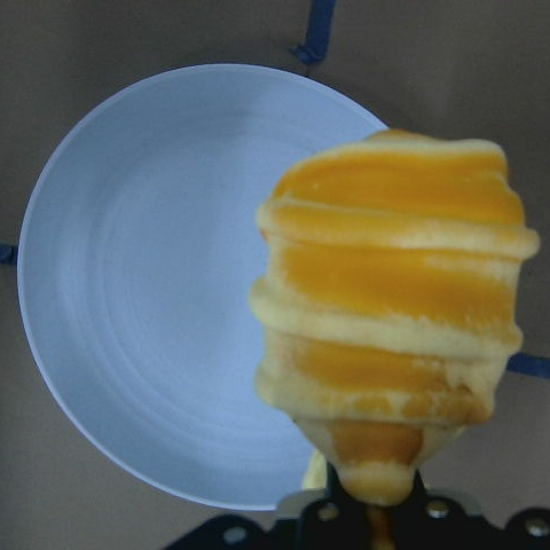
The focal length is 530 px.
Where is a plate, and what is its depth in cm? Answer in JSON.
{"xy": [140, 260], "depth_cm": 25.4}
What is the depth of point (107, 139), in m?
0.229
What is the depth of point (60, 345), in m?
0.252
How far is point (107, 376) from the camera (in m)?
0.264
